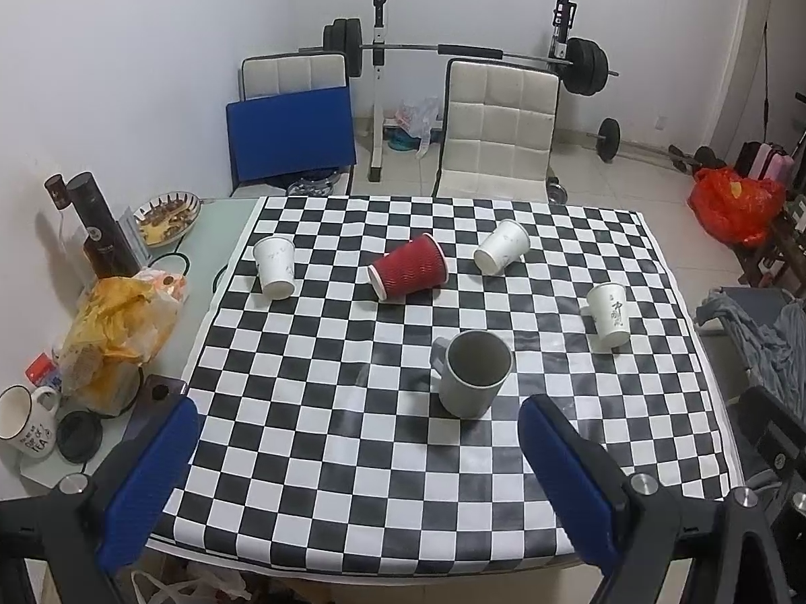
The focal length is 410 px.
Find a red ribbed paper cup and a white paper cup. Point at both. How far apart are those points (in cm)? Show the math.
Red ribbed paper cup: pixel (409, 266), depth ≈ 63.4 cm
White paper cup: pixel (501, 246), depth ≈ 66.9 cm
Difference in the image plane ≈ 16.8 cm
Depth difference = 66.9 − 63.4 = 3.5 cm
Straight-line distance = √(difference in the image plane² + depth difference²) = √(16.8² + 3.5²) = 17.2 cm
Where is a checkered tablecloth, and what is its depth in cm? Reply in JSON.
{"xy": [353, 462], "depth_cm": 49.1}
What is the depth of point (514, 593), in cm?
83.3
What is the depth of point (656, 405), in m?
0.495
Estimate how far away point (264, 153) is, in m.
1.404
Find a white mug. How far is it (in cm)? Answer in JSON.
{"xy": [23, 421], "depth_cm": 45.6}
